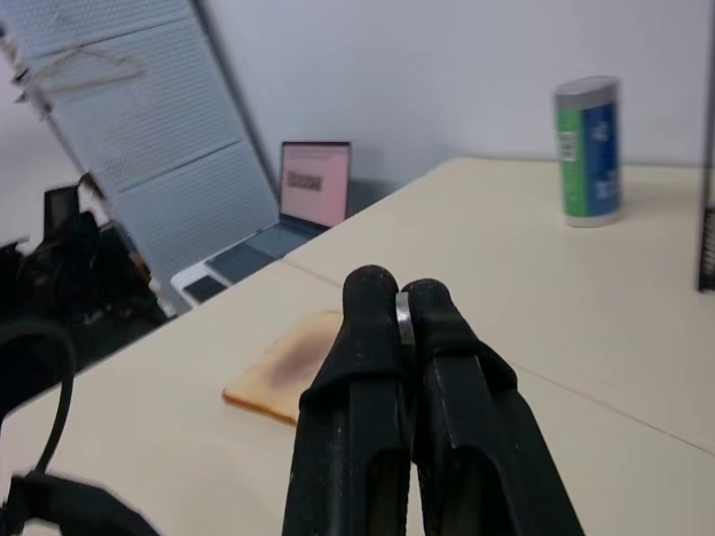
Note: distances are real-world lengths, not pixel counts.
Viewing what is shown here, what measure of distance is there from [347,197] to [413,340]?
0.922 m

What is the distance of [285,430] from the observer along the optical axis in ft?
1.177

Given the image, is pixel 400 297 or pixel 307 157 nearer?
pixel 400 297

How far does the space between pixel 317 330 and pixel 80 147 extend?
3.745 feet

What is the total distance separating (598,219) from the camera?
18.99 inches

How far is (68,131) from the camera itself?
3.971 ft

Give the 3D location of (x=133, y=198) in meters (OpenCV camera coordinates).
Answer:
(-0.662, -0.205, 1.334)

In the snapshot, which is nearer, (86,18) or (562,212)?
(562,212)

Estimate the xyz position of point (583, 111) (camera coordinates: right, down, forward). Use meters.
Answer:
(0.216, -0.149, 0.435)

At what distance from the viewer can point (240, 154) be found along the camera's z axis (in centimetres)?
146.2

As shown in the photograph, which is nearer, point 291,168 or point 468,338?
point 468,338

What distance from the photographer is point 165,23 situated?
126.5cm

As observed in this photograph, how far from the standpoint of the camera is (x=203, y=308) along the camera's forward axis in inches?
23.93

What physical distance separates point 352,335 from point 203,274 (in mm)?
1063

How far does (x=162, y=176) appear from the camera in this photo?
1.360 m

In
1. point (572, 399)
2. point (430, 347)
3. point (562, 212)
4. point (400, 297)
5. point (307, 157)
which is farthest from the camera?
point (307, 157)

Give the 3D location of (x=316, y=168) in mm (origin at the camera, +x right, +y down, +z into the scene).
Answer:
(-95, -233, 1074)

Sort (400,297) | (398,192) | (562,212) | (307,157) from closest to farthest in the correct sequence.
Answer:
1. (400,297)
2. (562,212)
3. (398,192)
4. (307,157)

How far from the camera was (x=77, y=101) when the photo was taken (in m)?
1.203

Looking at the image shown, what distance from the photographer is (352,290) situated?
0.311ft

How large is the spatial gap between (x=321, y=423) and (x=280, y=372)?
35.6 cm

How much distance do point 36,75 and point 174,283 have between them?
660mm

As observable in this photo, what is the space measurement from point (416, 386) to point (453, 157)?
32.04 inches
